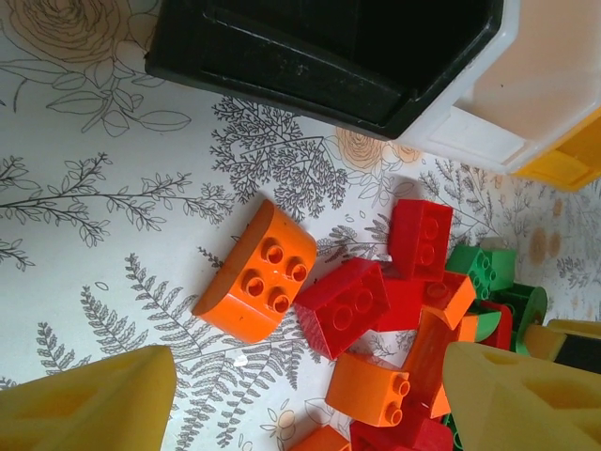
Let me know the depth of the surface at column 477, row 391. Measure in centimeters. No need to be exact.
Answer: 8cm
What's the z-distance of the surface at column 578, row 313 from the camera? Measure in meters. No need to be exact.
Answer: 0.45m
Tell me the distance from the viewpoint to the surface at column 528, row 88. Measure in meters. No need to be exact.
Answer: 0.24m
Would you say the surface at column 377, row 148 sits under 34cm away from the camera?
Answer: yes
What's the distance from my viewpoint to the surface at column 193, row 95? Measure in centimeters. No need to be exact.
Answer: 16cm
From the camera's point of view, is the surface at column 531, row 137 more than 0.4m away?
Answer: no
